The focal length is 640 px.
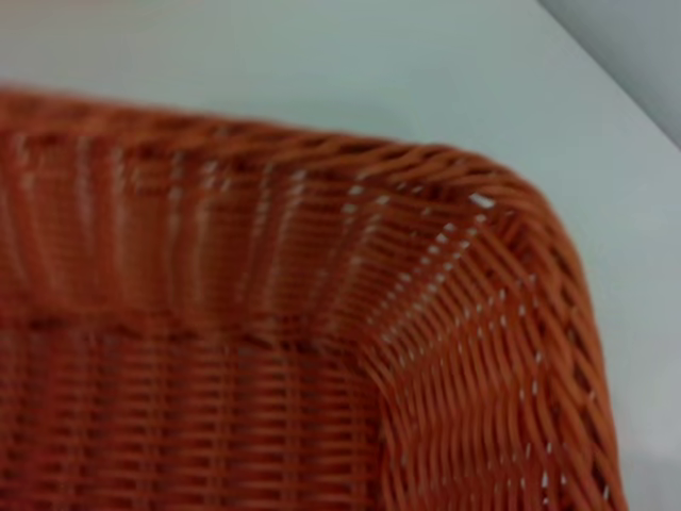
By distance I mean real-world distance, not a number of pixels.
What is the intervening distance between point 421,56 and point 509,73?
48mm

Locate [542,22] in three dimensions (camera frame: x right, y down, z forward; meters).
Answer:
(0.112, -0.134, 0.373)

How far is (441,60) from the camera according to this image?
1.153 feet

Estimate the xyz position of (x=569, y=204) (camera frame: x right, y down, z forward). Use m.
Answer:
(0.109, -0.026, 0.318)

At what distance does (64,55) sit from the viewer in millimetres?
316

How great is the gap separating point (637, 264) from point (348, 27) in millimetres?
194

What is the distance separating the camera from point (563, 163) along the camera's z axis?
0.329 meters

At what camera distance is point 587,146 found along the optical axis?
0.338 m

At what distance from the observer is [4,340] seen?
223mm

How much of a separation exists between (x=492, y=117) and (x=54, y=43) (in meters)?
0.222

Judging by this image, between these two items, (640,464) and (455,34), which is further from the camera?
(455,34)

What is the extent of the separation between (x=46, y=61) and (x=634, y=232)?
0.973ft

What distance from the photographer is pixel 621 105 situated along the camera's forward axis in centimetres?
35.8

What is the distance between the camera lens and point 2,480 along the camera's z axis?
0.667 feet

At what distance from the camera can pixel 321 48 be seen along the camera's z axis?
0.344 m
